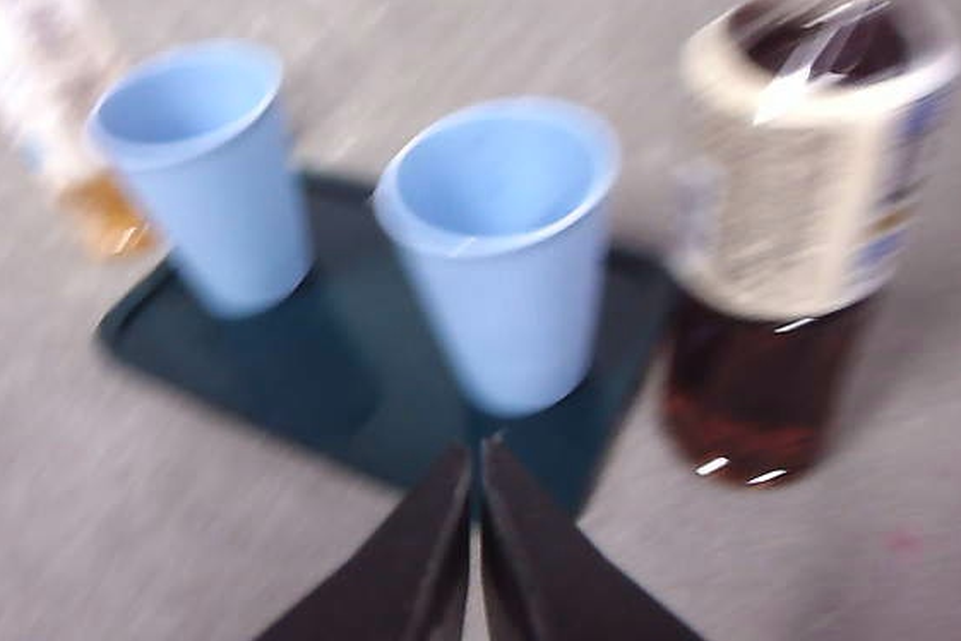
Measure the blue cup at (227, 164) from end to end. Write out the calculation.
Physical size ≈ 12.5 cm
Edges: (158, 57), (301, 278)
Apparent size = √((301 − 158)² + (278 − 57)²) = 263 px
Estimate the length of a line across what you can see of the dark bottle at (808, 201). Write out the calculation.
Physical size ≈ 6.5 cm
Edges: (684, 161), (904, 233)
Apparent size = √((904 − 684)² + (233 − 161)²) = 231 px
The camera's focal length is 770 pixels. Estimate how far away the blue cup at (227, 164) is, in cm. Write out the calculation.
Depth = focal length × physical size ÷ apparent size = 770 × 12.5 ÷ 263 = 36.6 cm
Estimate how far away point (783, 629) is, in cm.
26.3
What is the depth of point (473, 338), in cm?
29.5
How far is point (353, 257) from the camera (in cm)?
41.6
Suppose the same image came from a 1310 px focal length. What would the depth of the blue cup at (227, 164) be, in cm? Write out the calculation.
Depth = focal length × physical size ÷ apparent size = 1310 × 12.5 ÷ 263 = 62.3 cm
